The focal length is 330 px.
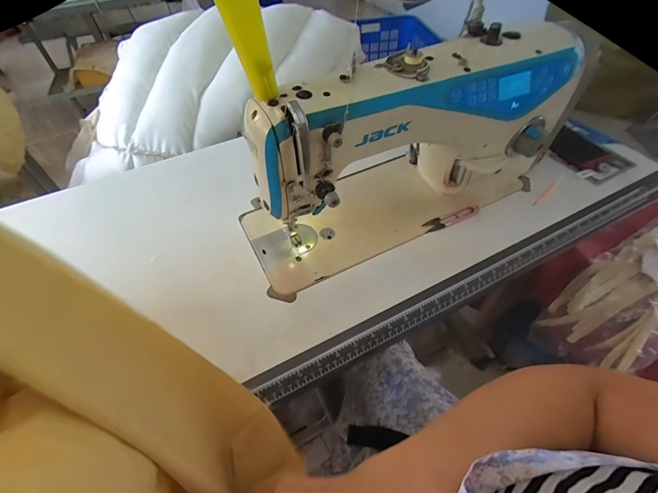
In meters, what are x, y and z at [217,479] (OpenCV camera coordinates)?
(-0.092, 0.192, 0.274)

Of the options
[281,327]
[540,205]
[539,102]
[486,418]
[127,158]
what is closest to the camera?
[486,418]

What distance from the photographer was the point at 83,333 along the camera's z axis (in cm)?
20.2

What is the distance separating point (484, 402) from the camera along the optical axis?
275 mm

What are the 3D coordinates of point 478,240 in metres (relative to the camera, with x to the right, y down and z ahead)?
(0.243, -0.010, 0.537)

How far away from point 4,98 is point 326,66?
2.551 feet

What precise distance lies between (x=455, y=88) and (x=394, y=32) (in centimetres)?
210.4

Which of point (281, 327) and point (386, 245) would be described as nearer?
point (281, 327)

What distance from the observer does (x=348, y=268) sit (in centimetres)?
49.0

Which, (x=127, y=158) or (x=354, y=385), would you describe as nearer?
(x=354, y=385)

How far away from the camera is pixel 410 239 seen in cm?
51.8

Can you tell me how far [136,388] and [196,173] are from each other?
520mm

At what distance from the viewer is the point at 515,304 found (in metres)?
0.998

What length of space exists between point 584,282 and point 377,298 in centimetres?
50.1

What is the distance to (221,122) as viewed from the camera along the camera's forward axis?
72.8 centimetres

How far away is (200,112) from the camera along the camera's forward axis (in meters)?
0.734

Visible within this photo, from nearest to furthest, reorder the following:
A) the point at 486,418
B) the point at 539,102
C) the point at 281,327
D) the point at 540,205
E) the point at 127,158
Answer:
the point at 486,418, the point at 281,327, the point at 539,102, the point at 540,205, the point at 127,158

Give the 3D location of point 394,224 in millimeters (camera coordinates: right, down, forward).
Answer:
(105, -36, 531)

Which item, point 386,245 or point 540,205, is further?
point 540,205

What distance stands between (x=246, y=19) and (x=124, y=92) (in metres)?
0.585

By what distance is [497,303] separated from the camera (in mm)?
1014

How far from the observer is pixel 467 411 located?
0.874 ft

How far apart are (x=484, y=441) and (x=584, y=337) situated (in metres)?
0.583
